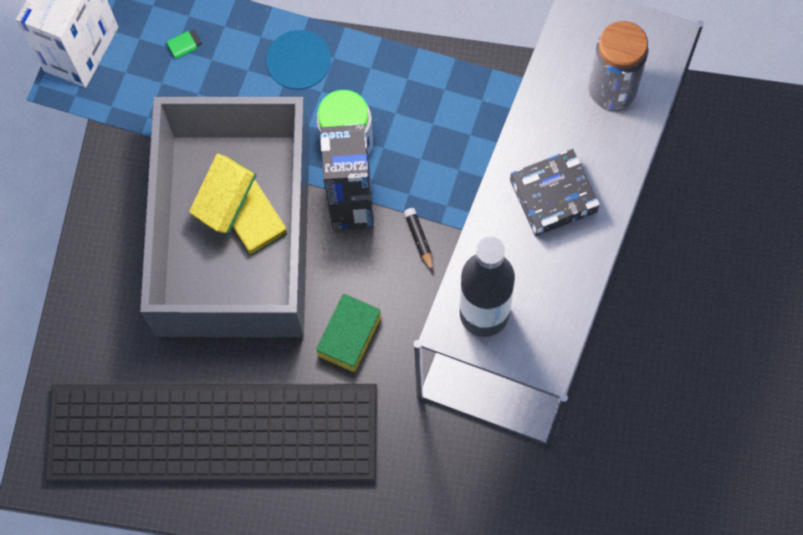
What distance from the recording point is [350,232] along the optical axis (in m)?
2.210

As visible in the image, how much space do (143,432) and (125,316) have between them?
168 mm

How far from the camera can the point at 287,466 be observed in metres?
2.094

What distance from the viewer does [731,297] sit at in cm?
217.0

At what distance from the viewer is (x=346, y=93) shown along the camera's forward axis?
215.4cm

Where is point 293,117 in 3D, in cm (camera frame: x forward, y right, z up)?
(218.2, -14.7, 20.4)

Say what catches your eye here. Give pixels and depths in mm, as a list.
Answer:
- box (347, 175): 2029 mm
- bottle (486, 289): 1727 mm

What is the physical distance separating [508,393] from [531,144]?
36.1cm

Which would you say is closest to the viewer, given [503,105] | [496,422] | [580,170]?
[580,170]

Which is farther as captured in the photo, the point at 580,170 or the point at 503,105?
the point at 503,105

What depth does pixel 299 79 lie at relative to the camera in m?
2.276

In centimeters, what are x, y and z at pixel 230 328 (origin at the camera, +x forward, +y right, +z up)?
(212.6, -22.7, -8.2)

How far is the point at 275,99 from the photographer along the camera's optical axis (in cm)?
214.0

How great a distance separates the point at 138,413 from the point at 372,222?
0.407 metres

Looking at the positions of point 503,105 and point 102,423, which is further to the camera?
point 503,105

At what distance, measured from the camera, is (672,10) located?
9.729ft

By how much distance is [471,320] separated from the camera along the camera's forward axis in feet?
6.004

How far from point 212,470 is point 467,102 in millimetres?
627
